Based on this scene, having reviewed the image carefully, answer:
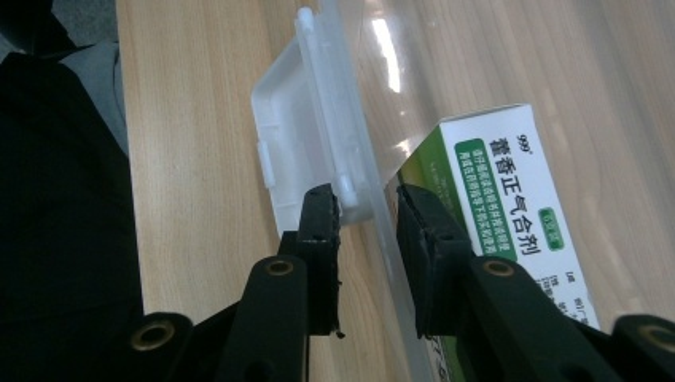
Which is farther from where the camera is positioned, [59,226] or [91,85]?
[91,85]

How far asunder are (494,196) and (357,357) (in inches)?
4.69

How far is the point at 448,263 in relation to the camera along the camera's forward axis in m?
0.072

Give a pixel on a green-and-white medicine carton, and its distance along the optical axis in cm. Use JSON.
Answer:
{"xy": [510, 198], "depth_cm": 9.9}

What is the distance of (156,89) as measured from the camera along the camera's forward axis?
204mm

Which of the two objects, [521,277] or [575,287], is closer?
[521,277]

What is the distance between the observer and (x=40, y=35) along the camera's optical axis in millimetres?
369

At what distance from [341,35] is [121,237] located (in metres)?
0.244

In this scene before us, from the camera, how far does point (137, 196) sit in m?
0.191

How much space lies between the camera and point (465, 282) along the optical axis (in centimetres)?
7.0

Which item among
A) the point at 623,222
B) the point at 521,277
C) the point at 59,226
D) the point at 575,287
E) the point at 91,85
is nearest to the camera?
the point at 521,277

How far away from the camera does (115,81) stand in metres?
0.286

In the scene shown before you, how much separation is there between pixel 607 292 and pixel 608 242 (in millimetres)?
27

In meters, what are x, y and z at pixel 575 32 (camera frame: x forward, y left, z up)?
(0.212, -0.148, 0.098)

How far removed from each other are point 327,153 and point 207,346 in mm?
48

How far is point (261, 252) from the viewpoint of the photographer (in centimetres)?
18.6

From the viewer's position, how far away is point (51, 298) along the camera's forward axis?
22.8 cm

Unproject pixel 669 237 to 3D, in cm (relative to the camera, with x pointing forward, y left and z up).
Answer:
(18.9, -18.3, -2.6)
